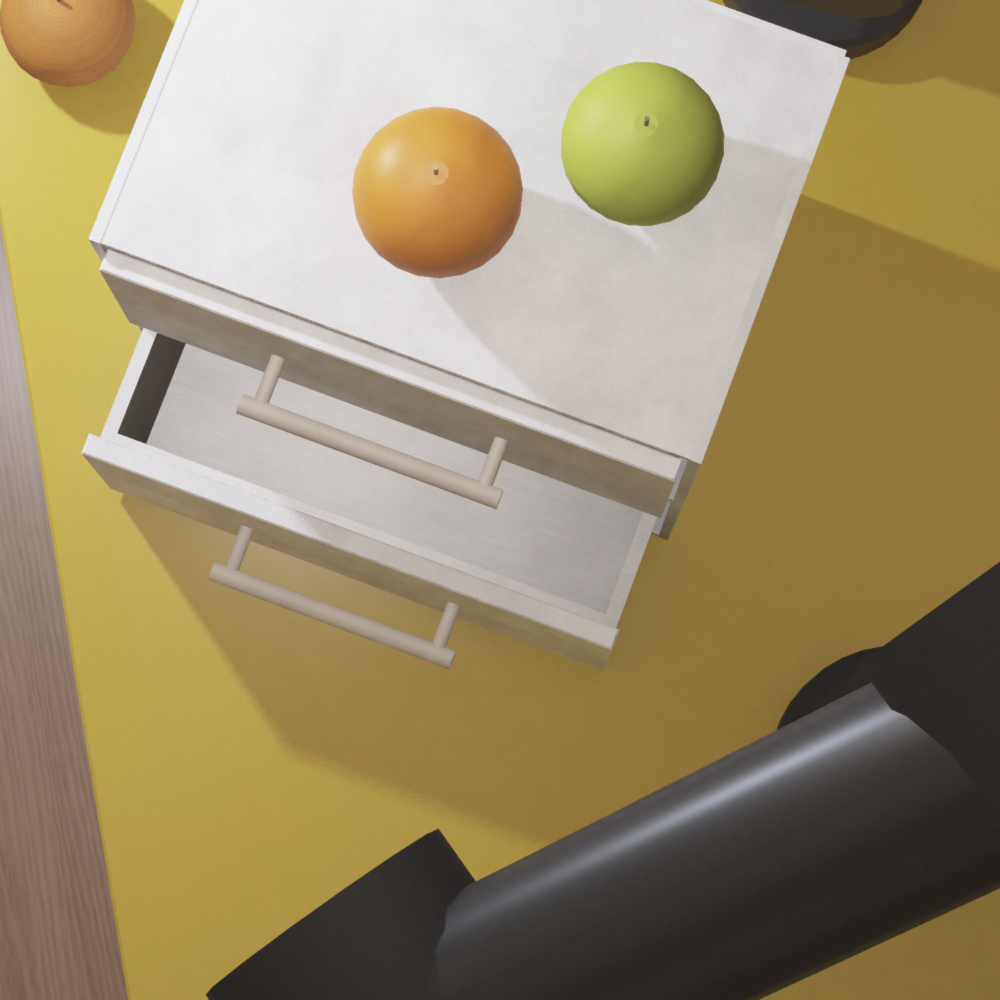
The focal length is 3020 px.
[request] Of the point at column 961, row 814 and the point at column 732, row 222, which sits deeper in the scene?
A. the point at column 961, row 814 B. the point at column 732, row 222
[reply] B
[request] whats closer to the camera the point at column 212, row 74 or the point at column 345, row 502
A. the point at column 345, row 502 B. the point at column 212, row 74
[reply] B
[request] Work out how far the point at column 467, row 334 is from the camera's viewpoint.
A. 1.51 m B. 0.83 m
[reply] A
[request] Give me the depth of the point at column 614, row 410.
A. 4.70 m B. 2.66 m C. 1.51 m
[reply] C
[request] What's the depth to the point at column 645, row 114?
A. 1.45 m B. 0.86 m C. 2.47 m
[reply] A
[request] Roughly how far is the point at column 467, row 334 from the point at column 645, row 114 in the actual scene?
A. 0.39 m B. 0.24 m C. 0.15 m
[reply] C
